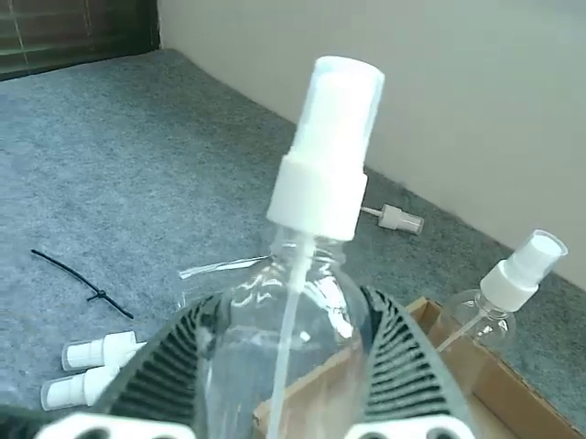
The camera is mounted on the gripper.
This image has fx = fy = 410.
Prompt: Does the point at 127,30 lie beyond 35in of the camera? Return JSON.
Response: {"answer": false}

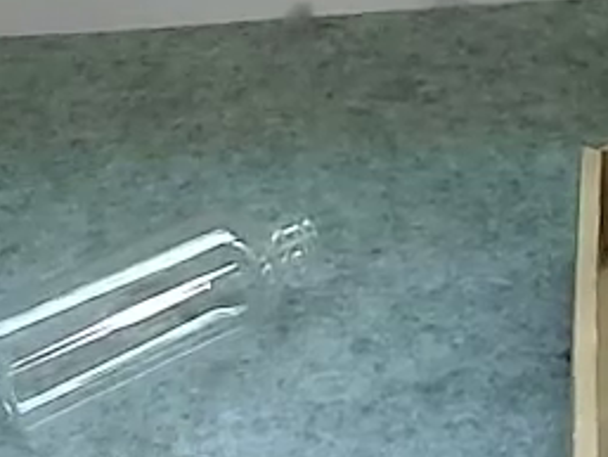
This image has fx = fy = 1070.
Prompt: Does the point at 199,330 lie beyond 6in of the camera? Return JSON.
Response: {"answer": true}

